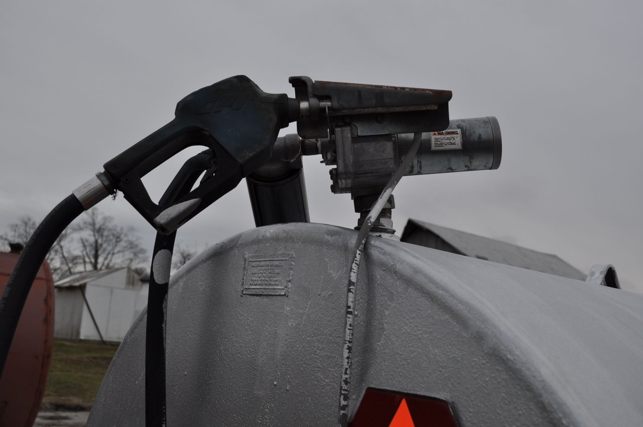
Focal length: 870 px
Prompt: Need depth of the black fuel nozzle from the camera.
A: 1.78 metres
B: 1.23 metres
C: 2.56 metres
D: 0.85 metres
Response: B

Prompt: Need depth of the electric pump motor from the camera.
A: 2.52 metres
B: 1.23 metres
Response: B

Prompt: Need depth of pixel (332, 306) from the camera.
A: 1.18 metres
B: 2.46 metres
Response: A

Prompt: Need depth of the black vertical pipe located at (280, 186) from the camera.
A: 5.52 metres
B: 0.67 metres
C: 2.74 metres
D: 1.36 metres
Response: D

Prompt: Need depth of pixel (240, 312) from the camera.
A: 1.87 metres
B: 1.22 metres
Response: B

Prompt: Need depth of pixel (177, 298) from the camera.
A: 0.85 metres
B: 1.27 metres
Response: B

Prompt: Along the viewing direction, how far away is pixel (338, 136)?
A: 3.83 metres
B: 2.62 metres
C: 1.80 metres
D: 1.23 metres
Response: D

